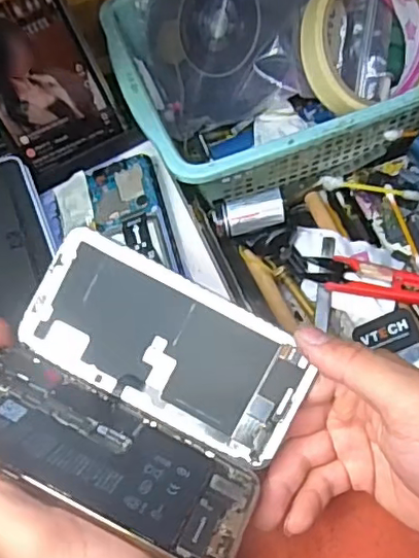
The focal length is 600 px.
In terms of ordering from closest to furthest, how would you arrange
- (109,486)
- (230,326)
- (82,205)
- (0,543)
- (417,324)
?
(0,543), (109,486), (230,326), (417,324), (82,205)

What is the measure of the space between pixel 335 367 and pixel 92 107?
0.258m

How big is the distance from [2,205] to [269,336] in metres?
0.212

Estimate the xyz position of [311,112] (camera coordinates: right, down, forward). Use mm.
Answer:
(76, -120, 452)

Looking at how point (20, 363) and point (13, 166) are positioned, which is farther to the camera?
point (13, 166)

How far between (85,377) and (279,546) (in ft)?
0.488

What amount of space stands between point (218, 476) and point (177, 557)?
0.054 metres

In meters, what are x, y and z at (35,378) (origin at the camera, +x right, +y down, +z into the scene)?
(-0.082, 0.048, 0.290)

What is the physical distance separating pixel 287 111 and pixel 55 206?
17.4 cm

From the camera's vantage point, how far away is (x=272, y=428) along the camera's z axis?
287 millimetres

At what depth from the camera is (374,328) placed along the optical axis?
0.376 metres

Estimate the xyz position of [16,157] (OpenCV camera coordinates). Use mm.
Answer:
(-125, -78, 422)

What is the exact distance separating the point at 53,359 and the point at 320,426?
140 millimetres

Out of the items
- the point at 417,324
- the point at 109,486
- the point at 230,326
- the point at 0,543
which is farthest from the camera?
the point at 417,324

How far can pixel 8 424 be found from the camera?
0.852 feet

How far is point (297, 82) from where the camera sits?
421mm

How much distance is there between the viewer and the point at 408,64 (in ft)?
1.425

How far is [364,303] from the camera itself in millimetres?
389

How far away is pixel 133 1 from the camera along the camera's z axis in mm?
477

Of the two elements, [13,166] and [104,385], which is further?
[13,166]

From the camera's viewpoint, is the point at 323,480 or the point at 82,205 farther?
the point at 82,205

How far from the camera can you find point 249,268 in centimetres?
41.5

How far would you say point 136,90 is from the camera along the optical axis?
1.410 feet
